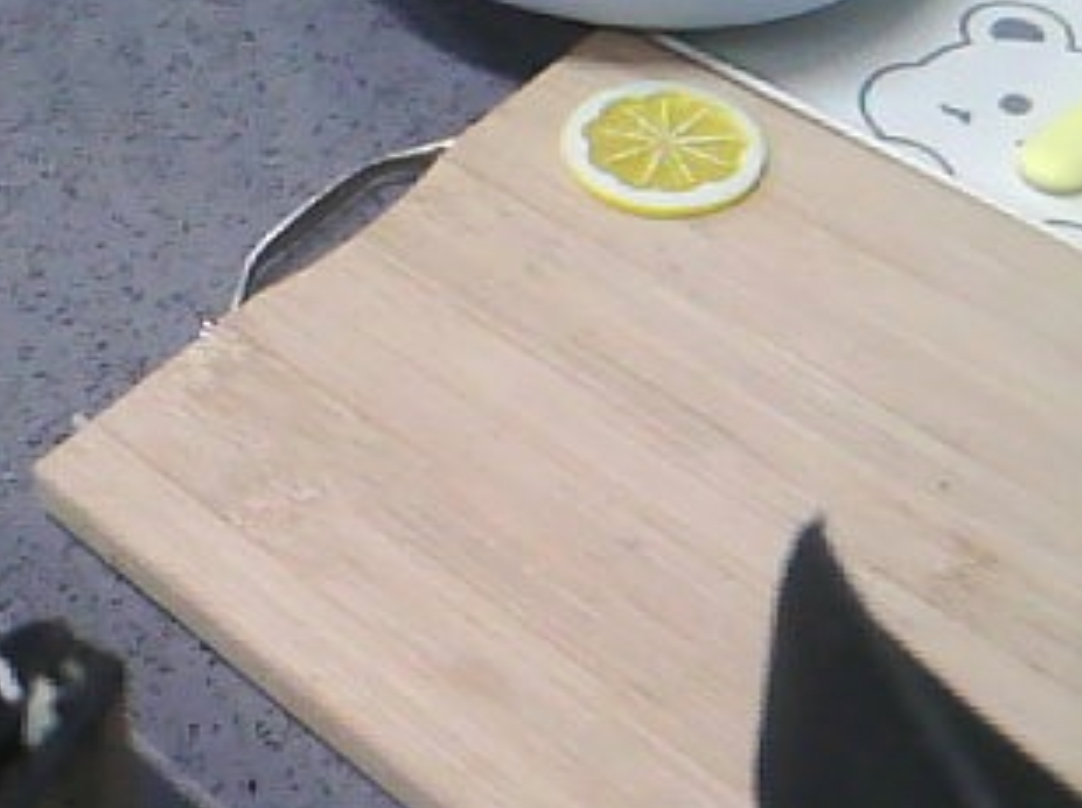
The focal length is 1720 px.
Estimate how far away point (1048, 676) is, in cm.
37.7
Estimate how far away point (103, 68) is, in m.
0.56
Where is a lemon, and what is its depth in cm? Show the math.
Position in the image: (663, 148)
Endpoints: (562, 148), (765, 148)
Size in the image = 765 - 562 = 203 px
Real size ≈ 5.8 cm
Distance from the camera = focal length * real size / size in the image = 1720 * 5.8 / 203 = 49.1 cm
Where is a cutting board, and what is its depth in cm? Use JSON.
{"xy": [484, 480], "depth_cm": 41.6}
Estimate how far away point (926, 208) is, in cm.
48.3
